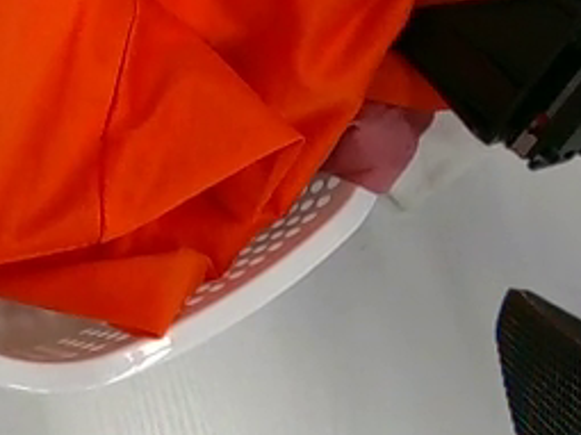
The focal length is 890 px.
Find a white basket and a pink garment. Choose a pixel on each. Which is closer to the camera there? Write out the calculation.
White basket: pixel (37, 349), depth ≈ 33.2 cm
Pink garment: pixel (377, 149), depth ≈ 38.9 cm
Depths: 33.2 < 38.9
Closer: white basket
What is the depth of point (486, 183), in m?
0.55
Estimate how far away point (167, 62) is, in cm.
34.7
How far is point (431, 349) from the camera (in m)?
0.50
